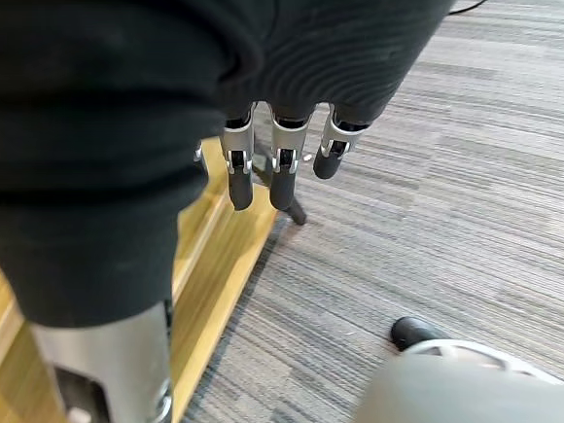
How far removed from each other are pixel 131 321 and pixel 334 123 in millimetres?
106

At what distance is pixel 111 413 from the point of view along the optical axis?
60 mm

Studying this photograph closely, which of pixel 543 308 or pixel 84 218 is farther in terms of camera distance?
pixel 543 308

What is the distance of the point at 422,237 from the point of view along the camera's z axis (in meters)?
0.56

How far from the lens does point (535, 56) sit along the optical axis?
2.012ft

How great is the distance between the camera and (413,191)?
23.41 inches

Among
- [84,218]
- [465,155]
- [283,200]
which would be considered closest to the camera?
[84,218]

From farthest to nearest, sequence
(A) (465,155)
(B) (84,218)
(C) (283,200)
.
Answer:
(A) (465,155) → (C) (283,200) → (B) (84,218)

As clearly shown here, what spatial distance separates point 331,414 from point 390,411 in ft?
1.42

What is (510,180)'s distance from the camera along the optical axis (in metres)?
0.55

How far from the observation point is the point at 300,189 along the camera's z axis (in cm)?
66.9

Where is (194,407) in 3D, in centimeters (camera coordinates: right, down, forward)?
(-17.6, 39.8, 57.8)

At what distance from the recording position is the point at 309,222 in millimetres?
638

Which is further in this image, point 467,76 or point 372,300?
point 467,76

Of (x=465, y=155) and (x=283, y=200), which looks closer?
(x=283, y=200)

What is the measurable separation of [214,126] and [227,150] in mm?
76

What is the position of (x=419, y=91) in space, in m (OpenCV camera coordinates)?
(0.296, -0.258, 0.661)

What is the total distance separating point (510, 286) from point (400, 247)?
17.4cm

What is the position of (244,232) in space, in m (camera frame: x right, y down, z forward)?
(-0.073, 0.041, 0.562)

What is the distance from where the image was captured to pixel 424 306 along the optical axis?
0.53 metres

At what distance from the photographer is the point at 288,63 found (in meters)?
0.06

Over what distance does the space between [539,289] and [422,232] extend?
188mm

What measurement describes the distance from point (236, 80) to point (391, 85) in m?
0.04
